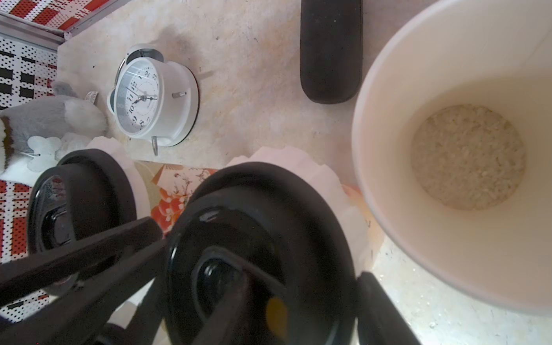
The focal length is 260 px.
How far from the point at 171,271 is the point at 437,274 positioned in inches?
3.97

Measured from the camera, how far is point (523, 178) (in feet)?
0.504

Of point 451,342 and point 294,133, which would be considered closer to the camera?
point 451,342

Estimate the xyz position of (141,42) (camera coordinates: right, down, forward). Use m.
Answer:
(-0.227, -0.209, 0.459)

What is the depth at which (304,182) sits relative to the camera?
10.0 cm

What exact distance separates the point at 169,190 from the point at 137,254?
86 mm

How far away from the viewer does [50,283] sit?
12.4cm

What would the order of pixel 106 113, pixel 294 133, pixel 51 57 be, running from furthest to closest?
1. pixel 51 57
2. pixel 106 113
3. pixel 294 133

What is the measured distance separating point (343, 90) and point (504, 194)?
0.150m

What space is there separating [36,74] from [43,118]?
10.59 inches

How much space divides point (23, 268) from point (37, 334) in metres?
0.039

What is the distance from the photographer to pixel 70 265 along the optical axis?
0.127 m

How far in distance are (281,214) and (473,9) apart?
0.308 ft

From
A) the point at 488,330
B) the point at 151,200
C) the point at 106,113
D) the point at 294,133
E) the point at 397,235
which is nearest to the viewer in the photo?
the point at 397,235

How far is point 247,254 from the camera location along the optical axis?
0.097 metres

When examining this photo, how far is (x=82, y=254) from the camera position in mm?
129

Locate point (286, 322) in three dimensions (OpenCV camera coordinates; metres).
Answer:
(0.004, 0.046, 0.092)

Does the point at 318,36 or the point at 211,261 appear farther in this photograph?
the point at 318,36

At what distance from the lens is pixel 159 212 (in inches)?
7.42

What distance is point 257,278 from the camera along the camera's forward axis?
0.093 meters

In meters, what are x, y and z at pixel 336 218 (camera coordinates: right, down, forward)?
(0.023, 0.015, 0.098)

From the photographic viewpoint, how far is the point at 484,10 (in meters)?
0.080
